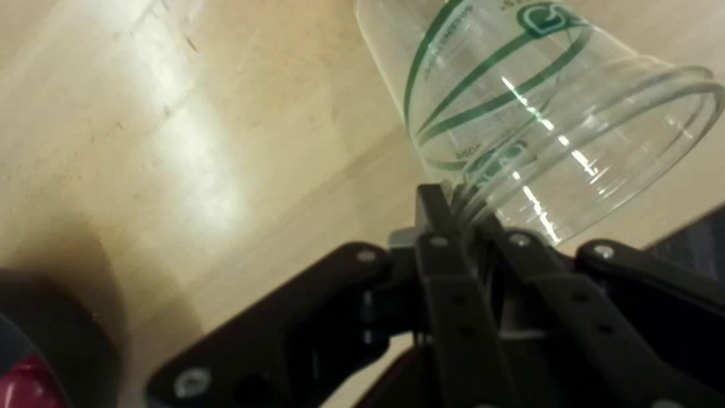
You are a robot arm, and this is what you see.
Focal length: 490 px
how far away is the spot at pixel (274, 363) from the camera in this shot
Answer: ~8.4 centimetres
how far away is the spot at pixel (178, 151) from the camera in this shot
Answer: ~30.3 centimetres
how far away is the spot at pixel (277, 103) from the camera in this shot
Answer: ~28.2 centimetres
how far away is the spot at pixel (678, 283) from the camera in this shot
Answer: ~10.4 centimetres
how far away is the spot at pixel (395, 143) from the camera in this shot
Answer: ~27.1 centimetres
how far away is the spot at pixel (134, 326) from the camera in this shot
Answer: ~34.1 centimetres
